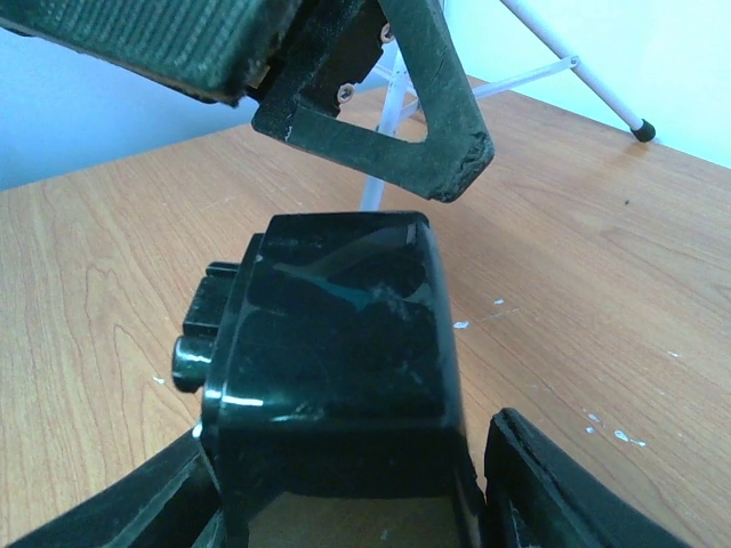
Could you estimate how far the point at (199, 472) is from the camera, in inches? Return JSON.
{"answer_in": 2.6}
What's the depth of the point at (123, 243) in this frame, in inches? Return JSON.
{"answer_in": 15.6}
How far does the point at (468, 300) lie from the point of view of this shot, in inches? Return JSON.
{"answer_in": 13.0}
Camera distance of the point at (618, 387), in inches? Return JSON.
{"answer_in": 10.6}
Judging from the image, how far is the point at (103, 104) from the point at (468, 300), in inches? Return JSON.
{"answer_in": 20.2}
